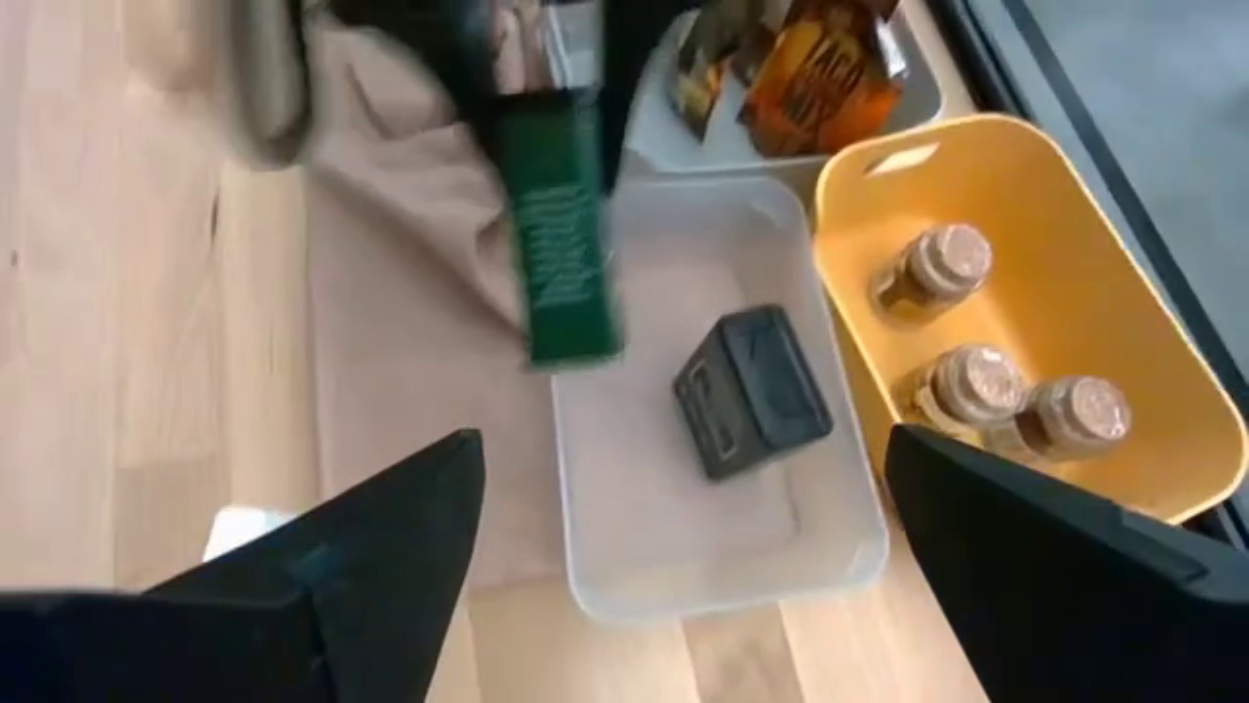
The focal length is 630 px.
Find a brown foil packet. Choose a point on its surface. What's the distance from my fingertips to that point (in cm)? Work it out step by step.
Where the fingertips would meet: pixel (687, 458), depth ≈ 10.9 cm
Brown foil packet: pixel (826, 90), depth ≈ 32.8 cm
Ahead = object depth − fingertip depth = 32.8 − 10.9 = 21.9 cm
Right of the fingertips ≈ 9.5 cm
Down from the fingertips ≈ -15.5 cm
Straight-line distance = √(ahead² + right² + down²) = √(21.9² + 9.5² + (-15.5)²) = 28.5 cm
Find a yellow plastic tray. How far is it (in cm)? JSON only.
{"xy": [1068, 309], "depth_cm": 32.9}
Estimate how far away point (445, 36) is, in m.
0.153
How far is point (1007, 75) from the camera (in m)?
0.436
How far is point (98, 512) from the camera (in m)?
0.270
